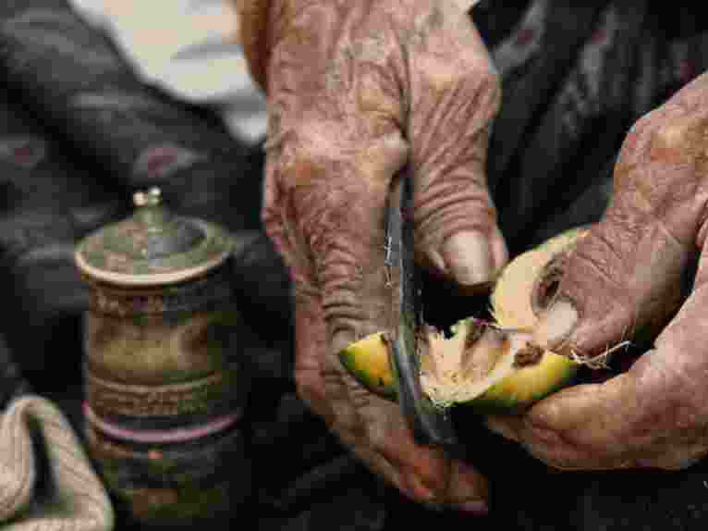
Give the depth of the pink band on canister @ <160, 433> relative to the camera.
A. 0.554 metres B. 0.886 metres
A. 0.554 metres
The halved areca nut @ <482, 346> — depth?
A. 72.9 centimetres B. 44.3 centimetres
B. 44.3 centimetres
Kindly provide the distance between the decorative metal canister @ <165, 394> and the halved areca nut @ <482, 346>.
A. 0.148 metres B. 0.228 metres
A. 0.148 metres
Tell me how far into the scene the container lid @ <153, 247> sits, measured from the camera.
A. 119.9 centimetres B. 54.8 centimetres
B. 54.8 centimetres
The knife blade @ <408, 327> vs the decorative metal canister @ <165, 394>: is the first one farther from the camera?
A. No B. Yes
A. No
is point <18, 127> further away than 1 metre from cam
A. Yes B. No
B. No
